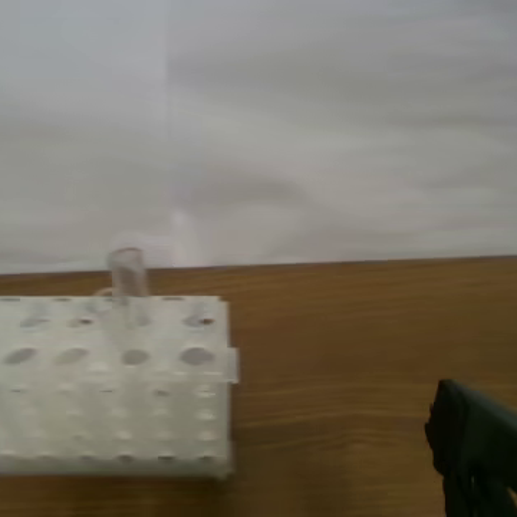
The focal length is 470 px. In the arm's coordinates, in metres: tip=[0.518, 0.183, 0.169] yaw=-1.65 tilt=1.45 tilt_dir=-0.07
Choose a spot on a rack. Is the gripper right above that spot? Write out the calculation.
Rack: at (53, 381)
Spot straight below the gripper: below the image
Gap right in the image ~ -0.079 m
Gap up in the image ~ 0.092 m
Image right, in the arm's axes = (cos(yaw), sin(yaw)) = (cos(-1.65), sin(-1.65)) = (-0.079, -0.997)
Image up, in the arm's axes = (-sin(yaw), cos(yaw)) = (0.997, -0.079)
Move = gap right * image right + gap up * image up = -0.079 * (-0.079, -0.997) + 0.092 * (0.997, -0.079) = (0.098, 0.071) m
Goal = tip + move = (0.518, 0.183) + (0.098, 0.071) = (0.616, 0.254) m
Distance to move = sqrt(0.098**2 + 0.071**2) = 0.121 m
Lined up (within 0.02 m)? 0.121 >= 0.02, so no
